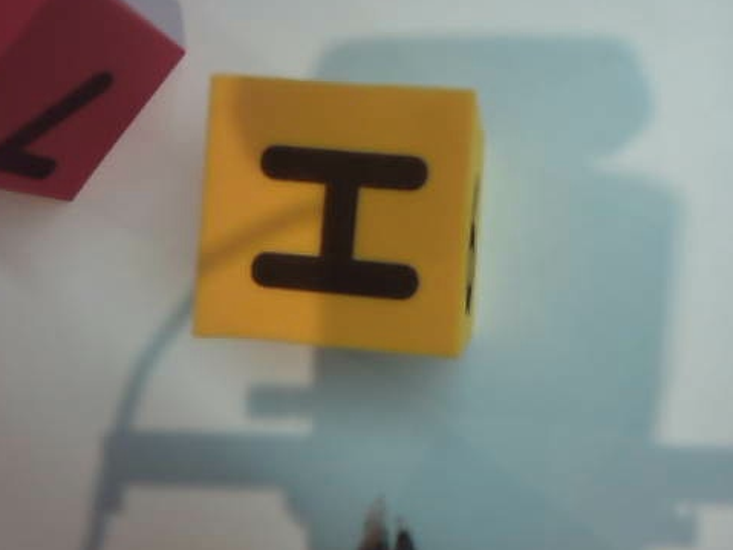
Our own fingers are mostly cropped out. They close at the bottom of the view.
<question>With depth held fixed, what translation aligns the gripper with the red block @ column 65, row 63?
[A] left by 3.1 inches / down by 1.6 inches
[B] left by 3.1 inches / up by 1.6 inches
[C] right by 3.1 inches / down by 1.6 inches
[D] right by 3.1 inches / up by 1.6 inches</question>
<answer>[B] left by 3.1 inches / up by 1.6 inches</answer>
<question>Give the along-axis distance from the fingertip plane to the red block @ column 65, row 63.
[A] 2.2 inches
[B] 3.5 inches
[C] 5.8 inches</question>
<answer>[B] 3.5 inches</answer>
